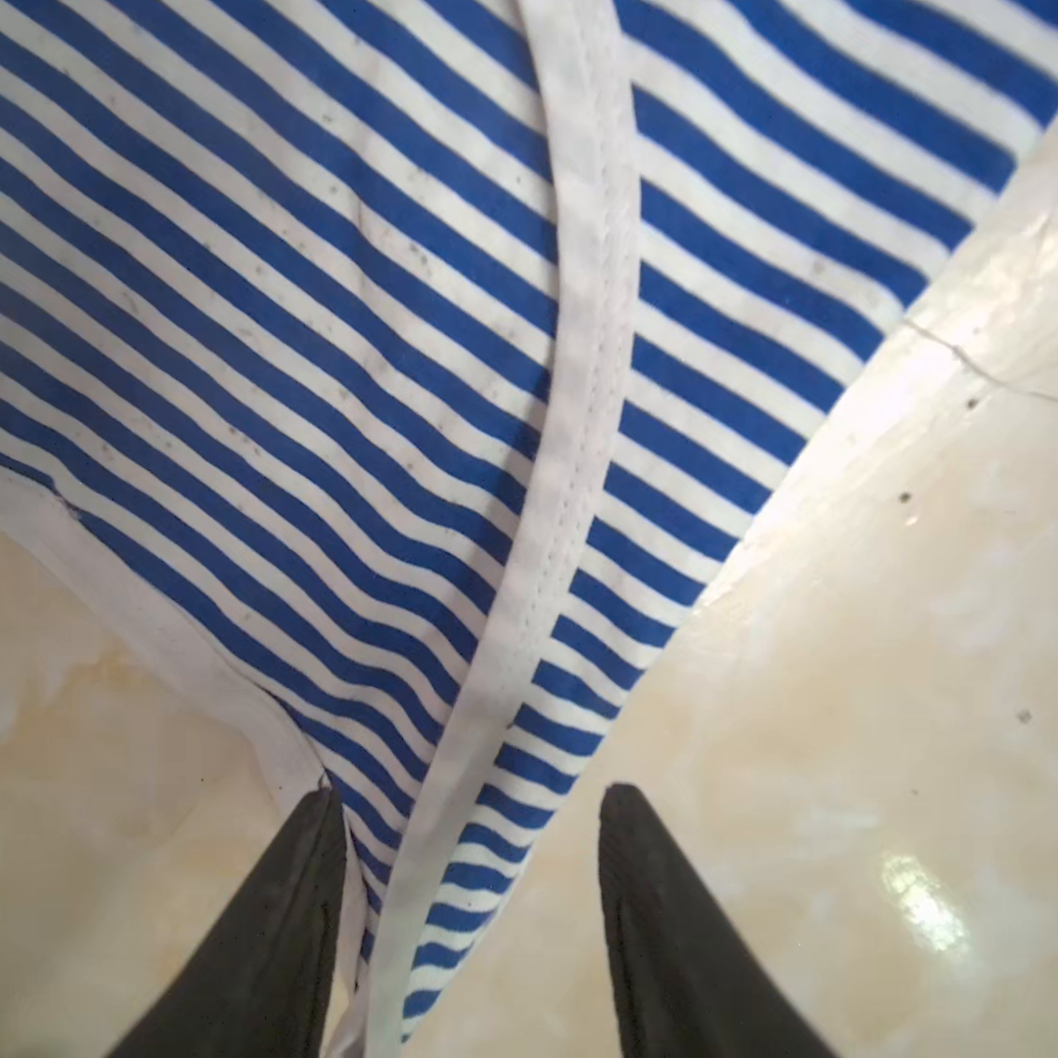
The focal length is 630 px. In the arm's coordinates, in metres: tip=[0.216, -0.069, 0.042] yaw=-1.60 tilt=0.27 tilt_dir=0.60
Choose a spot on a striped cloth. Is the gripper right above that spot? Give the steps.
Striped cloth: pixel (140, 203)
Spot straight below the gripper: (478, 717)
Offset right in the image ≈ -0.063 m
Offset up in the image ≈ 0.091 m
Image right, in the arm's axes = (cos(yaw), sin(yaw)) = (cos(-1.60), sin(-1.60)) = (-0.029, -1.000)
Image up, in the arm's axes = (-sin(yaw), cos(yaw)) = (1.000, -0.029)
Move = offset right × image right + offset up × image up = -0.063 × (-0.029, -1.000) + 0.091 × (1.000, -0.029) = (0.093, 0.060) m
Target = tip + move = (0.216, -0.069) + (0.093, 0.060) = (0.309, -0.009) m
Length of the move = √(0.093² + 0.060²) = 0.111 m
Lined up (within 0.02 m)? 0.111 ≥ 0.02, so no
